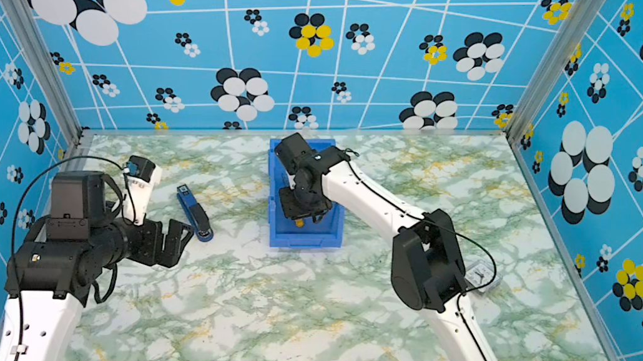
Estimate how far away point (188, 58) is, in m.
1.090
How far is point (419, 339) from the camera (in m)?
0.879
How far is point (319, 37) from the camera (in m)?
1.058
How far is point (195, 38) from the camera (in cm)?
106.0
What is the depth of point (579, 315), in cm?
90.4
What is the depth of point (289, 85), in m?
1.162
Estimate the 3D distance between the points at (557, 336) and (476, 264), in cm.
18.9
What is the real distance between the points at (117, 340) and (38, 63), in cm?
64.9
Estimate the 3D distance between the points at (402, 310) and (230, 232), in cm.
39.7
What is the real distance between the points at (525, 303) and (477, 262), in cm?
11.4
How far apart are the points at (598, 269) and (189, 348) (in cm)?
84.7
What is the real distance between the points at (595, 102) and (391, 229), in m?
0.639
